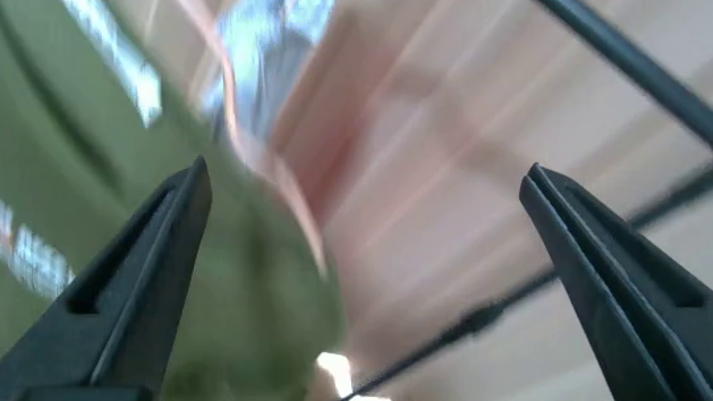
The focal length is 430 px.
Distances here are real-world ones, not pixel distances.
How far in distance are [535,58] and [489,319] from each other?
380mm

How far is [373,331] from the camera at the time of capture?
110.8 centimetres

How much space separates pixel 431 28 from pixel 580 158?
1.010ft

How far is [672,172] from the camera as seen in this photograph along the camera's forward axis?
2.012 feet

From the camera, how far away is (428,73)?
72.0cm

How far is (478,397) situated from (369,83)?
0.784m

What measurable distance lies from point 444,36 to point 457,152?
199 millimetres

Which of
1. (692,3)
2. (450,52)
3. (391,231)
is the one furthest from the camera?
(391,231)

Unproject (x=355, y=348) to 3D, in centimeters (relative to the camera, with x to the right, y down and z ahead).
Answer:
(-0.1, 40.7, 117.6)

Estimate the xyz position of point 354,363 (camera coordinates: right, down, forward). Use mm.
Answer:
(-5, 459, 1206)

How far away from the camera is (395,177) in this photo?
2.811 ft

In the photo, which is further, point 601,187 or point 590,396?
point 590,396

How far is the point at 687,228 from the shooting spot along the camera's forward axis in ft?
2.134

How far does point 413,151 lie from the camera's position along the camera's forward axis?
80.8 cm

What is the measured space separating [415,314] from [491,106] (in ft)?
1.731

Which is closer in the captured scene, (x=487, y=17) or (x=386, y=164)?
(x=487, y=17)

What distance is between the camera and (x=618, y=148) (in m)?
0.635

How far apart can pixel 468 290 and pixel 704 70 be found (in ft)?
1.763

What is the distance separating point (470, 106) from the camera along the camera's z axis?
71.3 cm

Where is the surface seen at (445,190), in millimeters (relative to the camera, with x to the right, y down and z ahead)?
(168, -18, 814)

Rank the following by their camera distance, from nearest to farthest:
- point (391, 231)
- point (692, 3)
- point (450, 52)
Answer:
point (692, 3)
point (450, 52)
point (391, 231)

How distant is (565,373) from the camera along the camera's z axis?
34.89 inches
